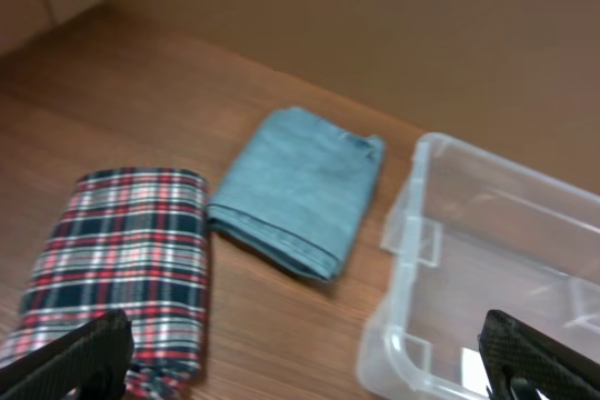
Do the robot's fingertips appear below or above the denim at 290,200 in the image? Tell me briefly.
The robot's fingertips appear below the denim at 290,200 in the image.
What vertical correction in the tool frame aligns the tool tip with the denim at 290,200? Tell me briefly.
Move 11.3 centimetres down.
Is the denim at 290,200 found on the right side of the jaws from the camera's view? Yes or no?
no
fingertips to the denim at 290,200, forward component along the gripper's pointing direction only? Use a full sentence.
Ignoring sideways offset, the denim at 290,200 is ahead of the fingertips along the tool axis by 30.8 centimetres.
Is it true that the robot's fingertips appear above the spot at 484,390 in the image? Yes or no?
Yes.
